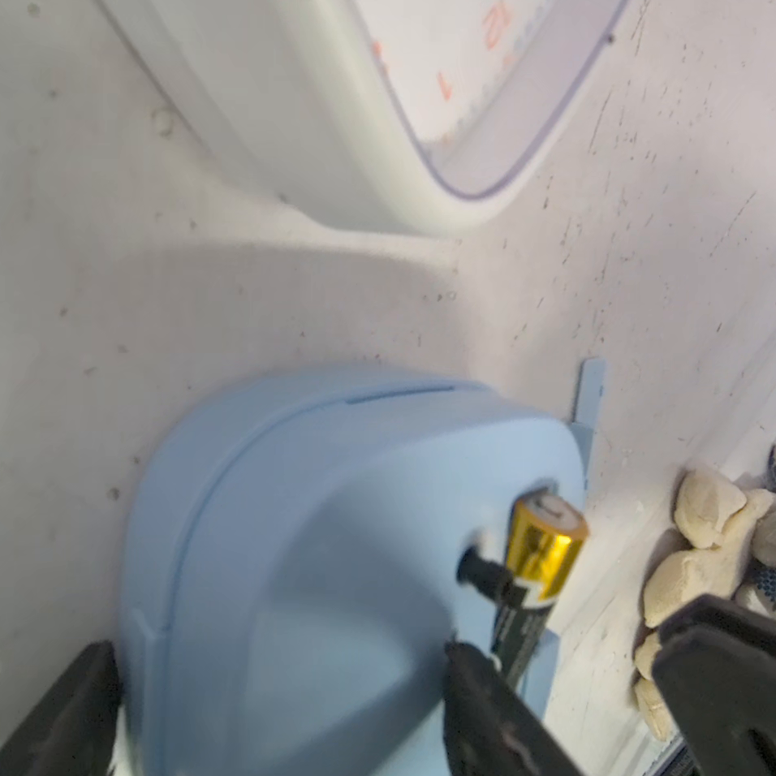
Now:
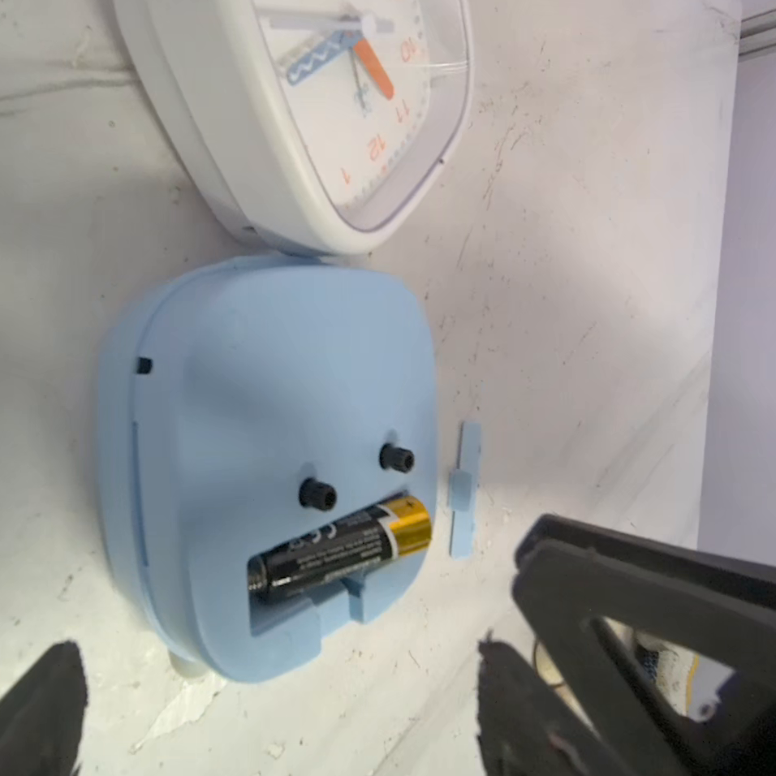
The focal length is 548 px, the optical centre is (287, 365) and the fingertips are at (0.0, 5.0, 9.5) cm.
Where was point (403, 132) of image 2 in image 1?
out of view
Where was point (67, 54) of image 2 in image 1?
out of view
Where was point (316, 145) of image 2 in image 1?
[396, 45]
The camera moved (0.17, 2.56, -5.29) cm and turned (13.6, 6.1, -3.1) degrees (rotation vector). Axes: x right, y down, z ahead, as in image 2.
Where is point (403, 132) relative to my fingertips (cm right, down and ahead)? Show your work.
Same point in image 1: out of view, so can't triangulate
Depth ≈ 16.4 cm
Right of the camera ≈ 3.5 cm
Down from the camera ≈ -6.5 cm
Offset = (right, down, depth) − fingertips = (3.5, -6.5, 16.4) − (0.0, 5.0, 9.5) = (3.5, -11.5, 6.9) cm
Between the fingers? no
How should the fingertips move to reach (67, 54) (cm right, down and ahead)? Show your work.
Same point in image 1: out of view, so can't triangulate
Depth ≈ 12.5 cm
Right of the camera ≈ -5.0 cm
Down from the camera ≈ -6.7 cm
Offset = (right, down, depth) − fingertips = (-5.0, -6.7, 12.5) − (0.0, 5.0, 9.5) = (-5.0, -11.7, 3.0) cm
Between the fingers? no
